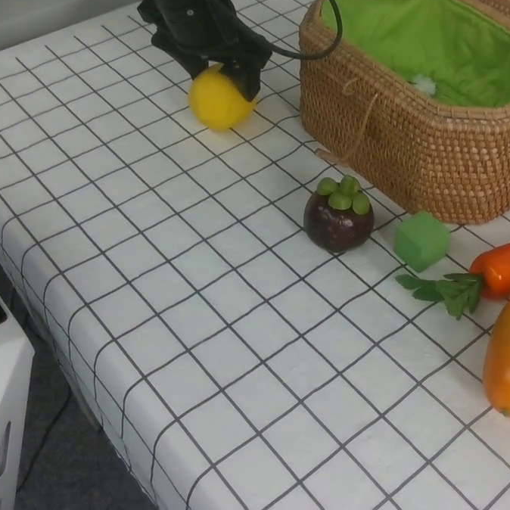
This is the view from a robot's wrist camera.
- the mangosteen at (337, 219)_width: 6.2 centimeters
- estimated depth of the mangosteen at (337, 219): 59.7 centimeters
